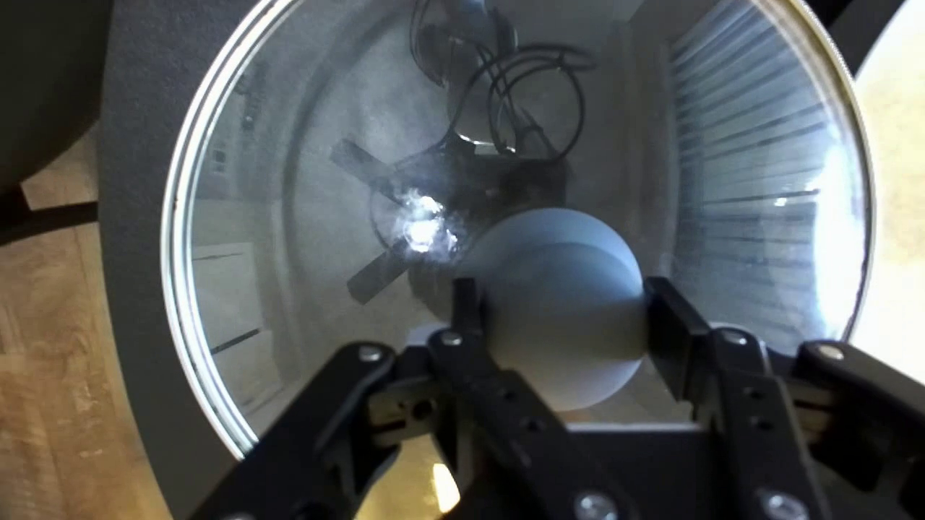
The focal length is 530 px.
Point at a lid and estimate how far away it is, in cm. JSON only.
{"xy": [402, 120], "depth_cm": 25.1}
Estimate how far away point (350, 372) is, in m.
0.110
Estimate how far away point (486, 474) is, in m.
0.088
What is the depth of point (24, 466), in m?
1.217
